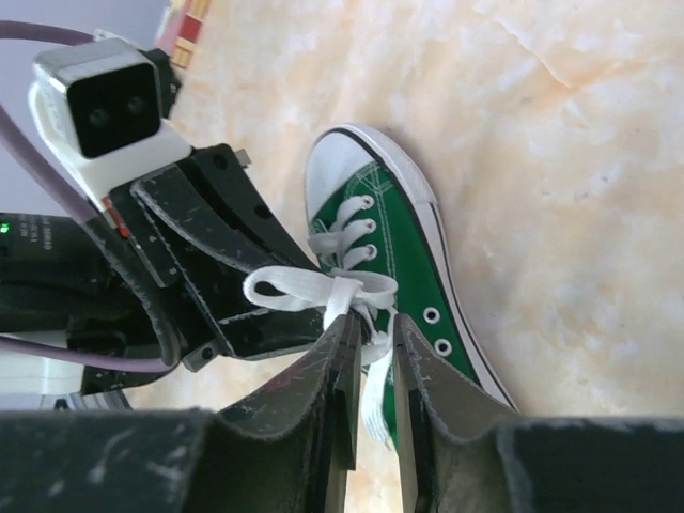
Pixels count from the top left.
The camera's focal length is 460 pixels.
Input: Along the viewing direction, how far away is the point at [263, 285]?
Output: approximately 20.8 cm
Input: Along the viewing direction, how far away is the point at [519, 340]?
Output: approximately 23.8 cm
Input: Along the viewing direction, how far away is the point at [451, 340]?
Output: approximately 23.0 cm
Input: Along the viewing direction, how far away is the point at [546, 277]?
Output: approximately 23.1 cm
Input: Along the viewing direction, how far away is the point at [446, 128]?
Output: approximately 28.8 cm
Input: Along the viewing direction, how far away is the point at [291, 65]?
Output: approximately 41.7 cm
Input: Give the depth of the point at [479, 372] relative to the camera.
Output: approximately 22.9 cm
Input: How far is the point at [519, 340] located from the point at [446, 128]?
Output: approximately 13.8 cm
